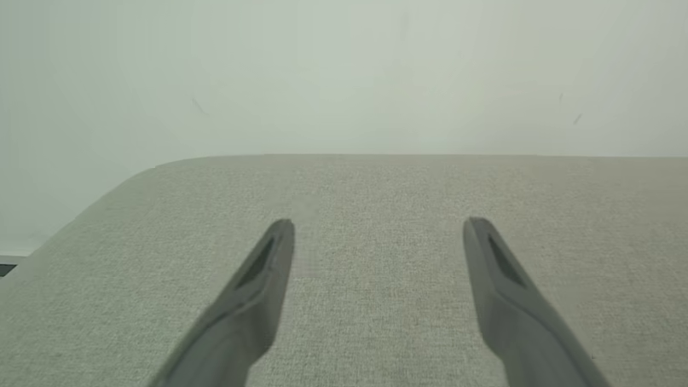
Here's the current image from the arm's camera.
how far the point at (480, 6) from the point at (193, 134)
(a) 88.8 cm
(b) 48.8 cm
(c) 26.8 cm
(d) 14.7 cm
(b) 48.8 cm

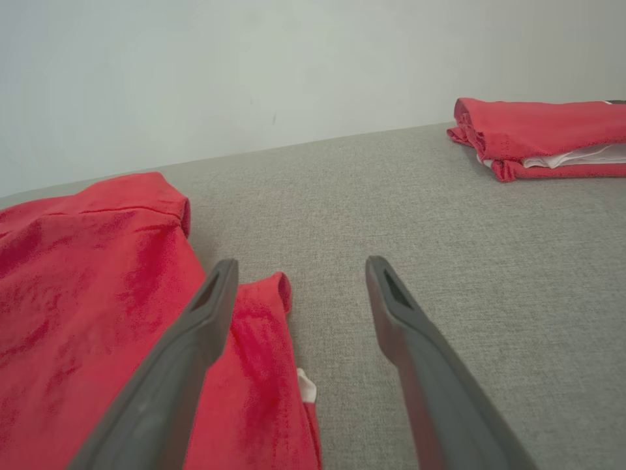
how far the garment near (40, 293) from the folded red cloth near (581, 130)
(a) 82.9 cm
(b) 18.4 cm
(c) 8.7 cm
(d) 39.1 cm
(d) 39.1 cm

